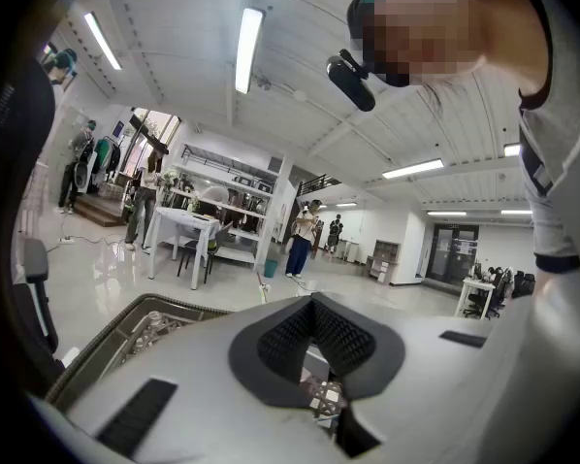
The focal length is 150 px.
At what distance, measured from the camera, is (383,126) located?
1.57 metres

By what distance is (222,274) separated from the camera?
182.9 centimetres

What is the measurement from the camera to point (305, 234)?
2.44 meters

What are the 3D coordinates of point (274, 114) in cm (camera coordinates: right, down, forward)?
(-29.7, -199.6, 207.8)

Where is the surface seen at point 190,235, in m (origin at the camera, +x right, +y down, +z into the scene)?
(-1.710, 0.070, 2.304)

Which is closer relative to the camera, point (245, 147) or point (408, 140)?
point (408, 140)

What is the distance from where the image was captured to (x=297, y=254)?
241.8 cm

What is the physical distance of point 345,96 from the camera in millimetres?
1339

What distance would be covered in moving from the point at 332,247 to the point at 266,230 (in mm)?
2474

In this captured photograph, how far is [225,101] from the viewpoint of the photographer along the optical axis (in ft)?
6.23

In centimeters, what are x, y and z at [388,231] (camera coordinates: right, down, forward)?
(266.9, 0.6, 348.4)

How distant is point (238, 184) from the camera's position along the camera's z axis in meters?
2.21

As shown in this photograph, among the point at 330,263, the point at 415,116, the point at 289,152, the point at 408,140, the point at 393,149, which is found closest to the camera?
the point at 415,116

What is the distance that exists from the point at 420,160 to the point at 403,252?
2318 mm

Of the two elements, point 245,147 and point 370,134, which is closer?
point 370,134

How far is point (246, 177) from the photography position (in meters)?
2.36

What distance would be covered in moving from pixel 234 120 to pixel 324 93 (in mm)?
1806

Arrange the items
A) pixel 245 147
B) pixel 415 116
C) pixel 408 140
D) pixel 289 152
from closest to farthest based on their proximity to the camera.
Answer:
pixel 415 116, pixel 408 140, pixel 289 152, pixel 245 147

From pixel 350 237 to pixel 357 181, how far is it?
1.82 m

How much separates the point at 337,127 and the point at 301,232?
1.83m

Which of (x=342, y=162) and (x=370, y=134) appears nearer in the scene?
(x=370, y=134)

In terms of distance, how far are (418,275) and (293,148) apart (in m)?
5.26

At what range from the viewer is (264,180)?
2.65m
